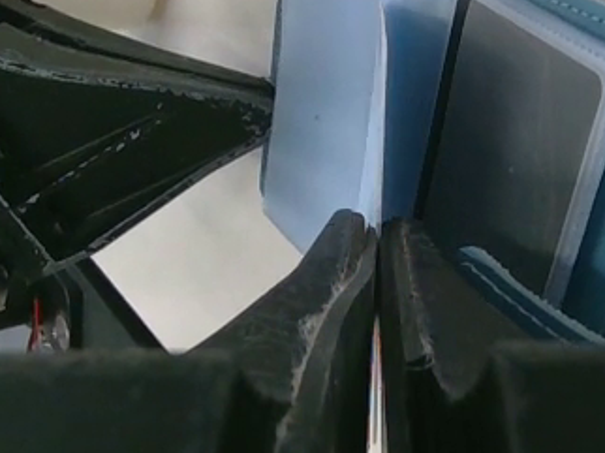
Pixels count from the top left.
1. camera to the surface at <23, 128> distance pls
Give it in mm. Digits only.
209
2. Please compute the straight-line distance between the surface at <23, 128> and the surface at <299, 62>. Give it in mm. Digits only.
77
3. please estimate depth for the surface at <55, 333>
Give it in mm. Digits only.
555
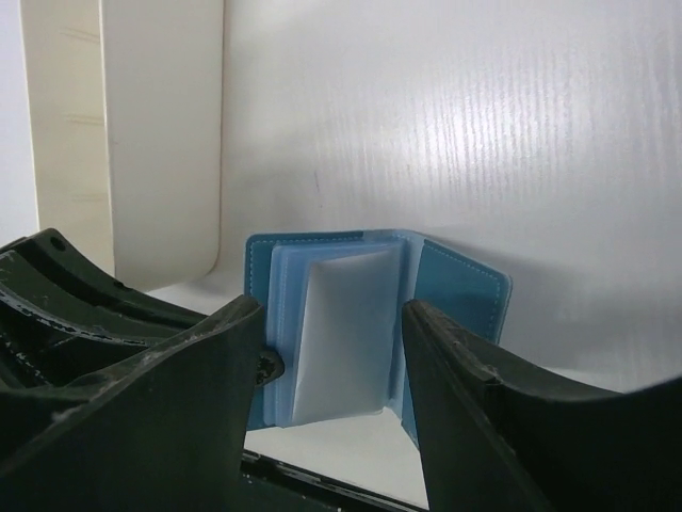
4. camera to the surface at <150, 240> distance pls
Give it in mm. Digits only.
246
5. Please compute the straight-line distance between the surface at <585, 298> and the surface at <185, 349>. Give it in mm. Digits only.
171
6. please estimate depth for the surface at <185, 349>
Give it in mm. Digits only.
90
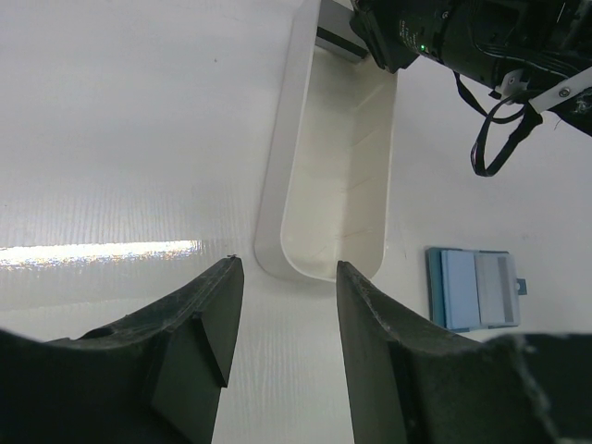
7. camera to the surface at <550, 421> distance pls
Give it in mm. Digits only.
29
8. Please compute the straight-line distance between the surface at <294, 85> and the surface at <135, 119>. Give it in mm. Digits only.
152
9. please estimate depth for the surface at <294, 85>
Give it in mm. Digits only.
349
